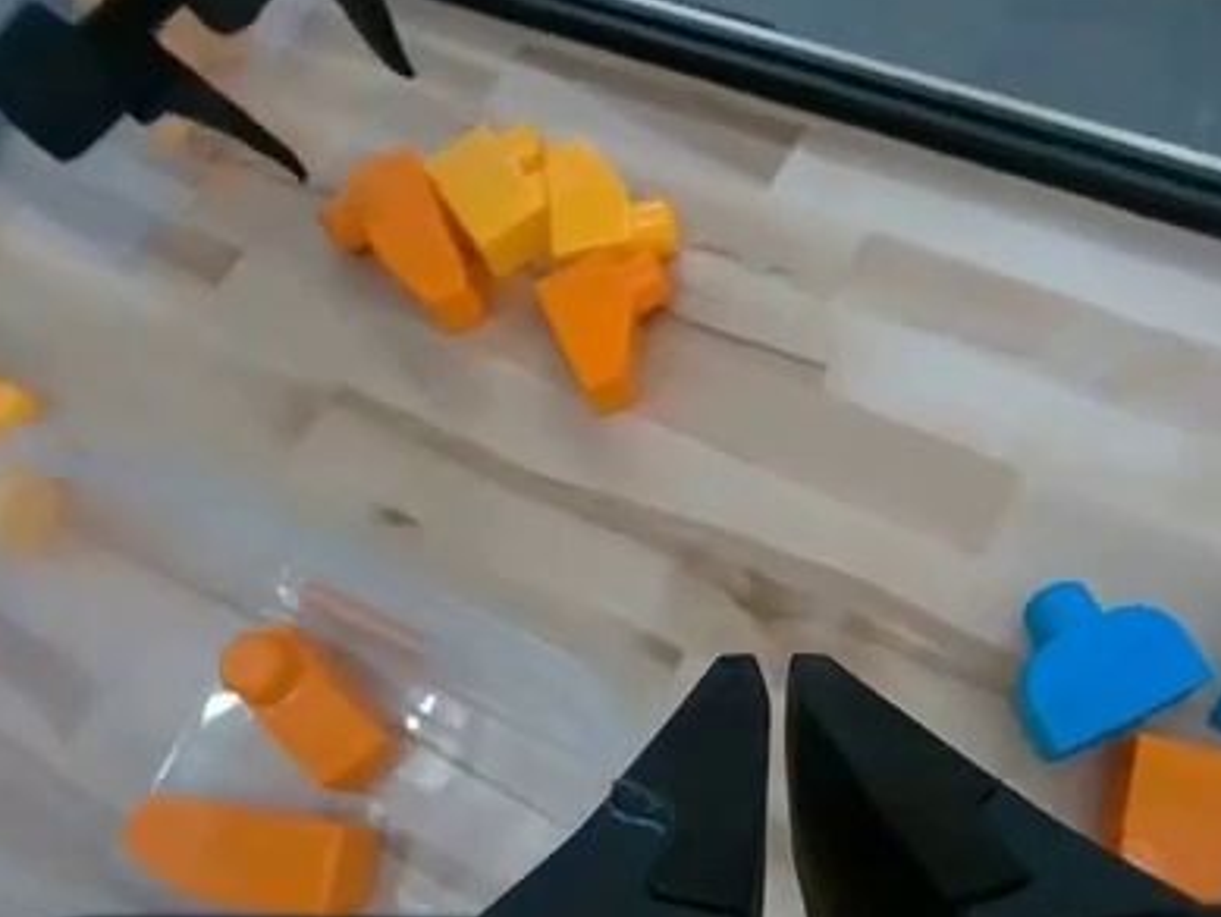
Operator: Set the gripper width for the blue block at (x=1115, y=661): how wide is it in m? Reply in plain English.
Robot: Roughly 0.063 m.
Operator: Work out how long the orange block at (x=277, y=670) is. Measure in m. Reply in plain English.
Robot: Best guess, 0.078 m.
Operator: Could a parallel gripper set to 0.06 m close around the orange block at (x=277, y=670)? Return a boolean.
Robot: True
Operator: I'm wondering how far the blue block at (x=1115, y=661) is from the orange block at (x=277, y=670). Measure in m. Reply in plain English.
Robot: Roughly 0.324 m in a straight line.
